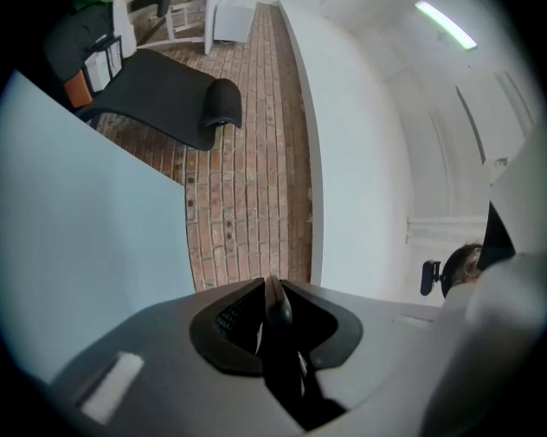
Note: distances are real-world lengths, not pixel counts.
need distance the spot at (289, 264) to the spot at (296, 120)
Answer in a sentence. I get 0.903 m.
Can you measure the spot at (273, 148) to the spot at (193, 169)? Tell me briefly. About 0.437 m apart.
Is it the spot at (289, 264) or the spot at (193, 169) that's farther from the camera? Answer in a sentence. That's the spot at (289, 264).
Quick one: depth of the spot at (291, 169)? Tell me briefly. 0.723 m from the camera.
What depth does the camera see the spot at (241, 176) at? Tell me briefly. 0.632 m, roughly.
Say the depth of the spot at (273, 148). Tell me briefly. 0.682 m or so.
Give the depth of the spot at (351, 262) relative to the camera. Tell me briefly. Maybe 0.730 m.
